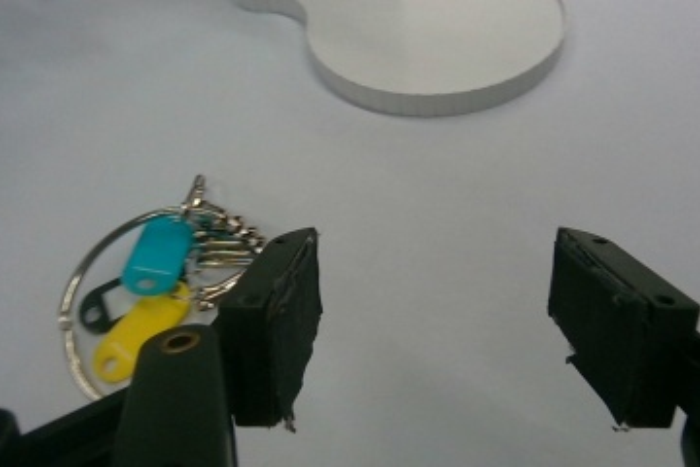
Prompt: Given a 5cm finger opening, is the blue tag near (x=156, y=263) narrow enough?
Options: No | Yes
Response: Yes

Prompt: The spot occupied by the yellow tag near (x=158, y=312) is where the blue tag near (x=156, y=263) needs to end up; what move in the camera's left/right, up/down and forward/back directions gets it there?
Options: 0.3cm to the right; 2.0cm down; 0.4cm back | 0.3cm to the right; 2.0cm up; 0.4cm back
Response: 0.3cm to the right; 2.0cm down; 0.4cm back

